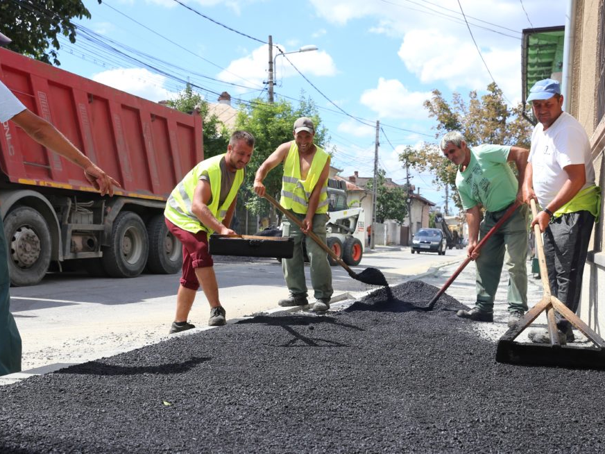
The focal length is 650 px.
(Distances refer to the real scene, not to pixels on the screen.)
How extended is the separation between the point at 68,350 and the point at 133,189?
21.5 ft

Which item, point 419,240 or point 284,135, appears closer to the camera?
point 284,135

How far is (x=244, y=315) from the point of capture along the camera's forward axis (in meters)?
6.19

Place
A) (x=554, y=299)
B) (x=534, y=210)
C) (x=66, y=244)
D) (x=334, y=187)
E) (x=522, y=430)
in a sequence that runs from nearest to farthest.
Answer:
1. (x=522, y=430)
2. (x=554, y=299)
3. (x=534, y=210)
4. (x=66, y=244)
5. (x=334, y=187)

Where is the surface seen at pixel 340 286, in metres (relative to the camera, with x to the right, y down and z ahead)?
(0.57, 0.90, 9.86)

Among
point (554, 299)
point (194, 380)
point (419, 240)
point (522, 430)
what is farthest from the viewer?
point (419, 240)

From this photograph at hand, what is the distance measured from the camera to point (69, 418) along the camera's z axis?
2373mm

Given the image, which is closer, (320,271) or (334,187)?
(320,271)

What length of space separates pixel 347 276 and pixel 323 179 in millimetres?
6452

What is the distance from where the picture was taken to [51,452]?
2031mm

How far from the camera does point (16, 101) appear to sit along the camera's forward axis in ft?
9.32

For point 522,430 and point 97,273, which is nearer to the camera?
point 522,430

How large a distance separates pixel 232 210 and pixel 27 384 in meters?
2.48

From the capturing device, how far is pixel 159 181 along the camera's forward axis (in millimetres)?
11353

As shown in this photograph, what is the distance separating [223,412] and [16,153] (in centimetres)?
658

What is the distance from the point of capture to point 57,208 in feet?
30.1

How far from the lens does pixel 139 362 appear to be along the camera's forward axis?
3378 mm

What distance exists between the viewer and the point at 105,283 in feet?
30.4

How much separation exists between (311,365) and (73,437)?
59.2 inches

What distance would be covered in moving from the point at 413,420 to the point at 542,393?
32.9 inches

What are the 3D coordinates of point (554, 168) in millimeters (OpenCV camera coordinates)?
(1655, -385, 4306)

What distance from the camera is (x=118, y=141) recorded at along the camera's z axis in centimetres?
1019

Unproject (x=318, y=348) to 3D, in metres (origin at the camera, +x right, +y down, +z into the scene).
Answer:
(0.09, 0.74, 3.95)
